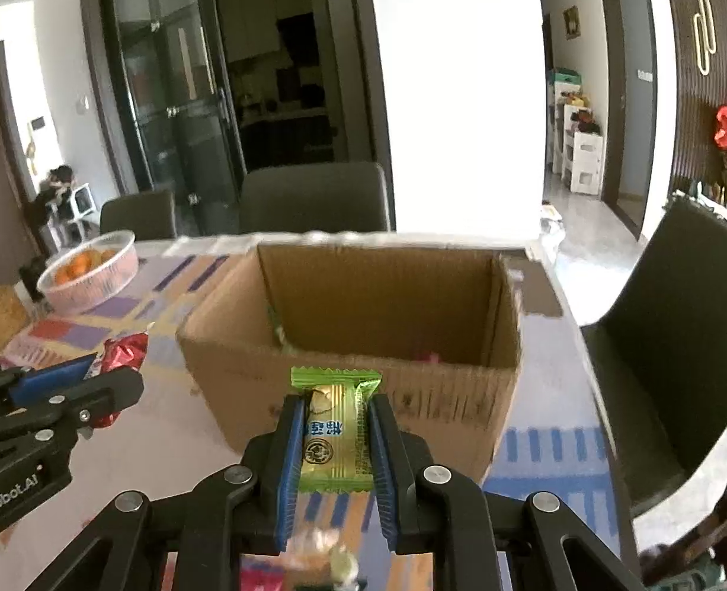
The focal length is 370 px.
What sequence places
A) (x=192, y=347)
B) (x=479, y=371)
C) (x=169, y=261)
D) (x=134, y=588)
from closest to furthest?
(x=134, y=588) < (x=479, y=371) < (x=192, y=347) < (x=169, y=261)

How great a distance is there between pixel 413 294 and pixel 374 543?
219 millimetres

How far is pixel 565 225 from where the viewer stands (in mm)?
2418

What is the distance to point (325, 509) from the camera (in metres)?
0.266

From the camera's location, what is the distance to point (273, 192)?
836 millimetres

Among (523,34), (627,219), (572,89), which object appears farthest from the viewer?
(572,89)

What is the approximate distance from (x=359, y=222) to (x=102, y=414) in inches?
28.72

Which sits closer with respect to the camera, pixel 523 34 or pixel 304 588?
pixel 304 588

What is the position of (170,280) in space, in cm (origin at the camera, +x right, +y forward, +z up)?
(-37.0, 63.5, 3.2)

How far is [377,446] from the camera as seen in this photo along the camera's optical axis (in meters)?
0.087

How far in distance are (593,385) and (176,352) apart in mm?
525

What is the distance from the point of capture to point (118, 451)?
1.022 ft

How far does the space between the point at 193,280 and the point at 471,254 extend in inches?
20.41

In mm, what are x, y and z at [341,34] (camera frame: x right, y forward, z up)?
(-69, 1237, 1088)

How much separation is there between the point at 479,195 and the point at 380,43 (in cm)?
69.2

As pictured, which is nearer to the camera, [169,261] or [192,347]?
[192,347]

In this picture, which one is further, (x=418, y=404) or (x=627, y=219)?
(x=627, y=219)

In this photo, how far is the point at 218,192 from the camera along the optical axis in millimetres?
1757

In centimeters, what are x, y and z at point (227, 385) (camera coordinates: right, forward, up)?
(-9.8, 24.5, -6.5)

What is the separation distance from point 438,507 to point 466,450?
0.178 m

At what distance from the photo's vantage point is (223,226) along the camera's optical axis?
72.79 inches

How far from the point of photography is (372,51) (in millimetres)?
1115

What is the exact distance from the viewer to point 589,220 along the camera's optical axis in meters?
2.473
